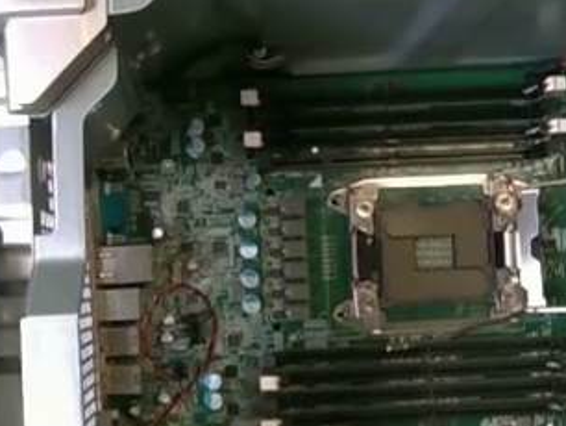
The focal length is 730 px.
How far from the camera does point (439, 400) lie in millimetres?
362

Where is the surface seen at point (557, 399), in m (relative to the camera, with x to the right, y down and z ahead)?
(0.134, 0.092, 0.365)

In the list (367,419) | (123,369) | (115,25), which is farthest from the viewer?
(367,419)

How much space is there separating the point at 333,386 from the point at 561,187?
0.498 ft

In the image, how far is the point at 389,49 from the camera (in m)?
0.35

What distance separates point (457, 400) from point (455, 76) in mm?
161

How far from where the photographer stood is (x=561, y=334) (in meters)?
0.37

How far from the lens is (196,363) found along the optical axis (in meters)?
0.35

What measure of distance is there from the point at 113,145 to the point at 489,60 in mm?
188

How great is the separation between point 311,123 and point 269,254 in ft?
0.23

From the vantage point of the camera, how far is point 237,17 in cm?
28.1

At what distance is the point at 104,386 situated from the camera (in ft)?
1.08

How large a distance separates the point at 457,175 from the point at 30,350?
244 millimetres

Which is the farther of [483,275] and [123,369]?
[483,275]

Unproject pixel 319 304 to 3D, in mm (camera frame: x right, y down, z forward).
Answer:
(17, 46, 363)

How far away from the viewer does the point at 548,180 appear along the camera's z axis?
380mm

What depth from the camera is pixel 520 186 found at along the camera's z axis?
0.38m

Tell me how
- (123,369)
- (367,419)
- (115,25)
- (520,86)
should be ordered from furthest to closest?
(520,86) → (367,419) → (123,369) → (115,25)

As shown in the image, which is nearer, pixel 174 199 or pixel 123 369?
pixel 123 369

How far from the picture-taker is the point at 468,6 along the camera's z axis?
0.30 m

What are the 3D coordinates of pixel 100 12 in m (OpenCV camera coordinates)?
(-0.054, -0.060, 0.216)

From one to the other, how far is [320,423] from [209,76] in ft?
0.59
